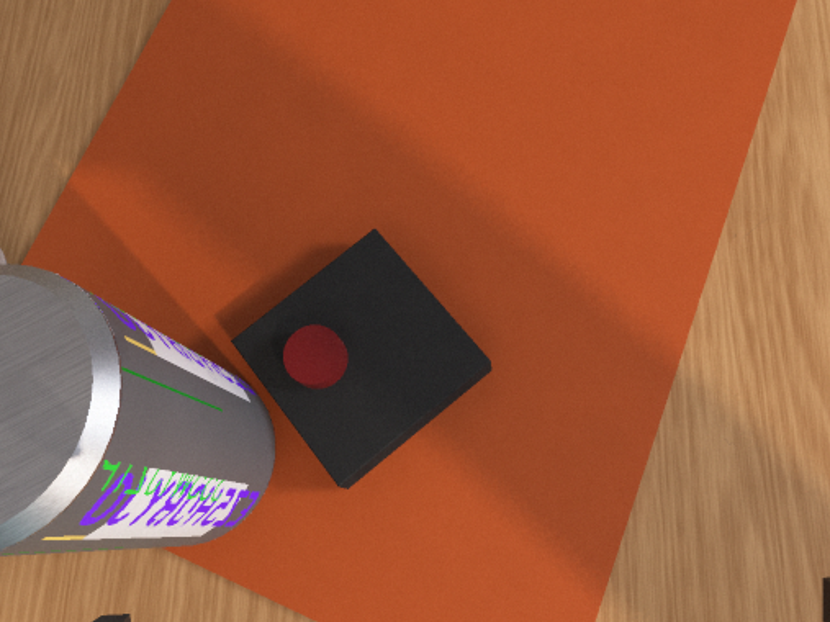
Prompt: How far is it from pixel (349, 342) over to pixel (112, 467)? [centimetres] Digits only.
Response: 11

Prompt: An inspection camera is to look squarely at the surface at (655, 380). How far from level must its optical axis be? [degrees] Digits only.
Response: 90

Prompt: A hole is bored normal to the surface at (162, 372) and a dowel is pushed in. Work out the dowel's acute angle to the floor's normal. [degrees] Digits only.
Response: 90

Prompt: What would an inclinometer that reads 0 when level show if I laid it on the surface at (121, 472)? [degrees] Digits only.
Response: 90

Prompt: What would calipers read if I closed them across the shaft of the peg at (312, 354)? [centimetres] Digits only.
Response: 2

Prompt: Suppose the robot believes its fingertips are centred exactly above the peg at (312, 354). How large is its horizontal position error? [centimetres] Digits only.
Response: 9

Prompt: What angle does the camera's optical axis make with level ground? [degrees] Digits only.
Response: 72

